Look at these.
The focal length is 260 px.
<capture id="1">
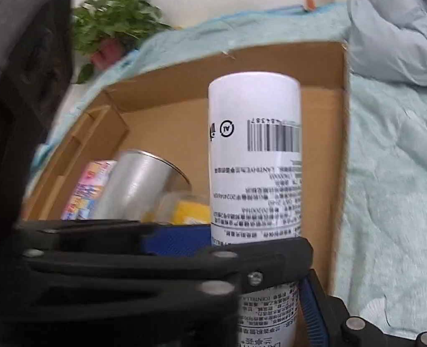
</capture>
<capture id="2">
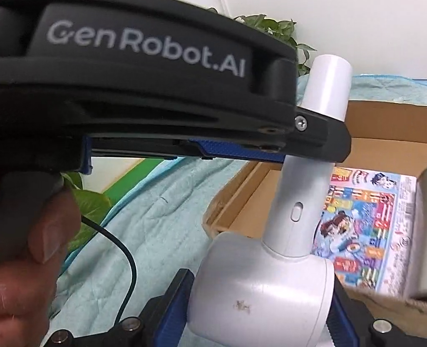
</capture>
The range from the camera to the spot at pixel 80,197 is 12.5 inches.
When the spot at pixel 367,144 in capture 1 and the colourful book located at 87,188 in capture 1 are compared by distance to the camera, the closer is the spot at pixel 367,144 in capture 1.
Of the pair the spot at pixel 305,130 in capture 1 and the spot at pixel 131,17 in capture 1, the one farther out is the spot at pixel 131,17 in capture 1.
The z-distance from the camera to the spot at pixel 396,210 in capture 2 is 8.8 inches.
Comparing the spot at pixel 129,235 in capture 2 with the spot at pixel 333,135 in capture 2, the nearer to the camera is the spot at pixel 333,135 in capture 2.
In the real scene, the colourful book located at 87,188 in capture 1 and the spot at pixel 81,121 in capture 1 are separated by 6.6 inches, point to point.
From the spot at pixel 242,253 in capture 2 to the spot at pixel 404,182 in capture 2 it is 10.4 inches.
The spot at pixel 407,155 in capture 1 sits 8.2 inches from the camera.
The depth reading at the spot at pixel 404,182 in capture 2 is 9.8 inches.
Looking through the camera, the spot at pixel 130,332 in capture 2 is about 2.6 inches away.
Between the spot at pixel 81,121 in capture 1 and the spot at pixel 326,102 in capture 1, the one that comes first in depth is the spot at pixel 326,102 in capture 1.
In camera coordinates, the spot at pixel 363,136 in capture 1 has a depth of 9.8 inches.
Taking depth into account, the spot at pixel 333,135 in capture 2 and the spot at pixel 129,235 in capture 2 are 15.5 inches apart.
